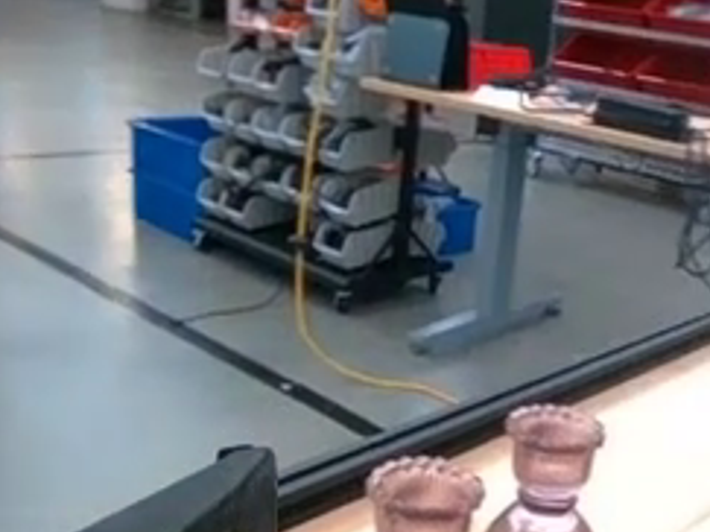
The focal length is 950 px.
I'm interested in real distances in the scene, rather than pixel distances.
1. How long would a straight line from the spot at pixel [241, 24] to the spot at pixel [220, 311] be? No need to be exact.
Best guess: 4 feet.
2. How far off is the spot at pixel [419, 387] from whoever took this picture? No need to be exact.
9 feet.
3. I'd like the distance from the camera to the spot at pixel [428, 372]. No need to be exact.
It's about 9 feet away.
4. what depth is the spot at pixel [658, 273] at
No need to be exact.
Maybe 13 feet.
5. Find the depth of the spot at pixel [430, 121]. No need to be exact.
About 11 feet.
